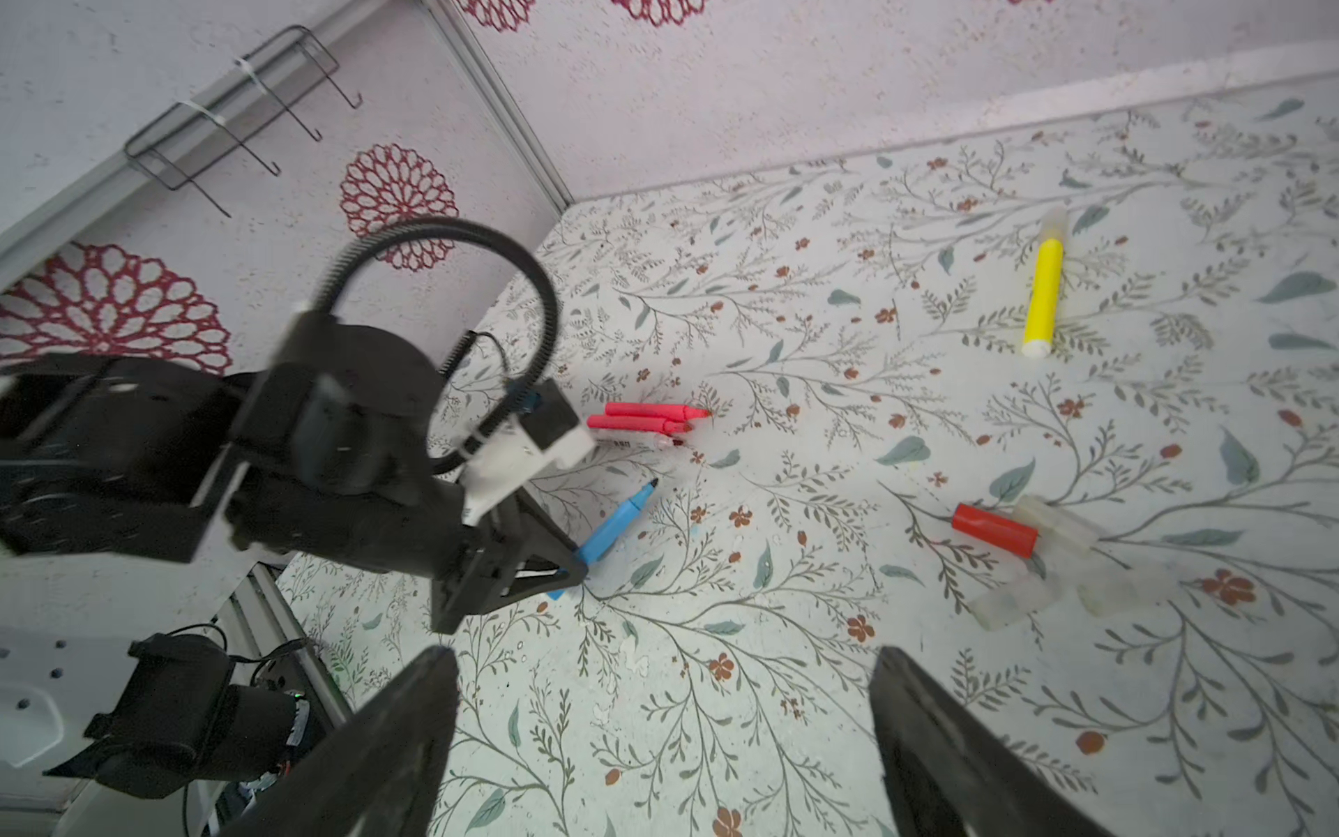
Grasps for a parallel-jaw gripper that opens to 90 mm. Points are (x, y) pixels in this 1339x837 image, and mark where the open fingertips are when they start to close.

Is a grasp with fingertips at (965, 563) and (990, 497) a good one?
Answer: Yes

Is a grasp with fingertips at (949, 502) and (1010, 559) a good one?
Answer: No

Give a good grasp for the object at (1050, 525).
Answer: [[1001, 573], [1038, 489]]

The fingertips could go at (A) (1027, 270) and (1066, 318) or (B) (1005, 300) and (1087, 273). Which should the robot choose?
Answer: B

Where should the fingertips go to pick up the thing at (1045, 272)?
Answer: [[1013, 294], [1078, 293]]

